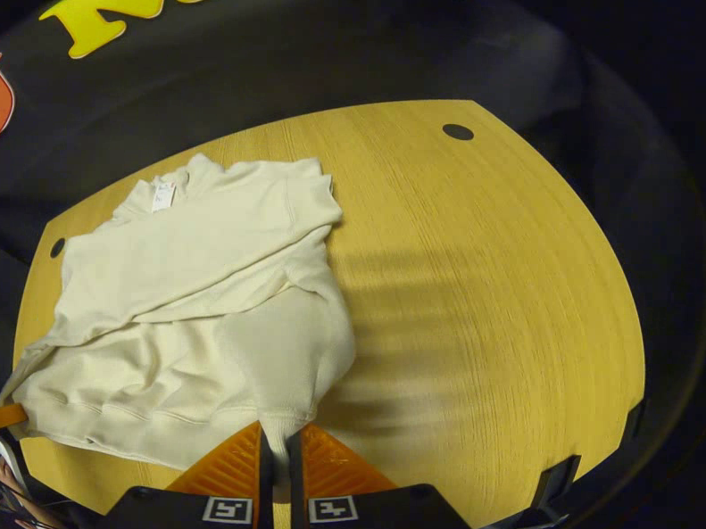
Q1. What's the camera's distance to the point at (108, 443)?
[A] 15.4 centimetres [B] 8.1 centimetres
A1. A

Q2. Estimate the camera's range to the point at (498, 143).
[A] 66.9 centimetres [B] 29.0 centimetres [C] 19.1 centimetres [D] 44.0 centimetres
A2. D

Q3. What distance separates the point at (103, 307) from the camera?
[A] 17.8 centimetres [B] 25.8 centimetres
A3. B

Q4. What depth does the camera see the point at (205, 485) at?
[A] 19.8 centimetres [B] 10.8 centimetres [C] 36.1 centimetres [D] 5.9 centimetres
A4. D

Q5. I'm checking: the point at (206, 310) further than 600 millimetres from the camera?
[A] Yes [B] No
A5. B

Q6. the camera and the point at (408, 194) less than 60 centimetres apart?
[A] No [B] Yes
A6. B

